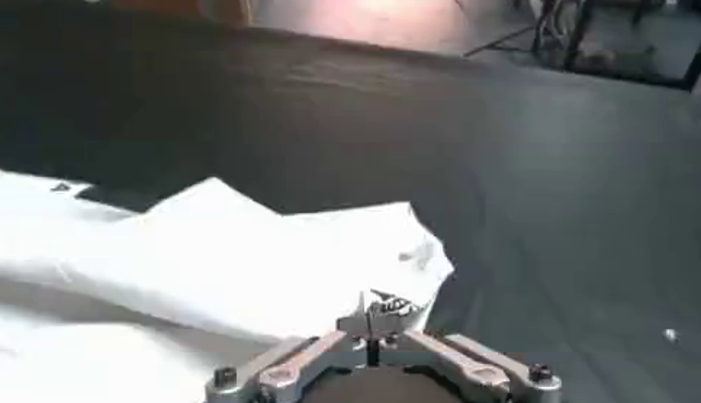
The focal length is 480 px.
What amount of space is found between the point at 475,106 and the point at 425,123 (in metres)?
0.063

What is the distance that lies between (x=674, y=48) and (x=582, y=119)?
2894mm

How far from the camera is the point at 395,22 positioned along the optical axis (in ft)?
9.752

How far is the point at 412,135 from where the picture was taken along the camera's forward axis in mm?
429

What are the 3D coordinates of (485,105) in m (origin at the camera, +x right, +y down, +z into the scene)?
(0.133, -0.095, 0.471)

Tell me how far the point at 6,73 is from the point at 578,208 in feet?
1.936

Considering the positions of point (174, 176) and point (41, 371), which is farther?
point (174, 176)

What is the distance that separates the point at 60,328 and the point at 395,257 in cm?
19.6

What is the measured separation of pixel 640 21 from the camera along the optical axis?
305.1 cm

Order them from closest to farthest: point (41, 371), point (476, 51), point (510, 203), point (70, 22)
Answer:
point (41, 371) < point (510, 203) < point (70, 22) < point (476, 51)

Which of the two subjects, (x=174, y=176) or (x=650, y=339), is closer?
(x=650, y=339)

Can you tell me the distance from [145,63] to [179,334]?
1.267ft

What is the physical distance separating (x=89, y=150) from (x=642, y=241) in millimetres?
441

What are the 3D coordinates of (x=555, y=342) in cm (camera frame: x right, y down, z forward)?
(11.6, 8.0, 26.6)

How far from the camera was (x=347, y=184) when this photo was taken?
1.222ft

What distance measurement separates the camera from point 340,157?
40.2 centimetres

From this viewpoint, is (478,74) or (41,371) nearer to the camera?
(41,371)

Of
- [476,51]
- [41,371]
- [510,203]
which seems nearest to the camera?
[41,371]

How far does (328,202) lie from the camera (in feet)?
1.169

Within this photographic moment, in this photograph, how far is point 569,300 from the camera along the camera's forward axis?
29.0cm

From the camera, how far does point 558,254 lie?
31.8cm

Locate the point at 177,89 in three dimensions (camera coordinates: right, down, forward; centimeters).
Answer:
(-17.9, -11.6, 48.9)

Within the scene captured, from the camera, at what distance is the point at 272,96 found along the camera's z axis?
48.0cm
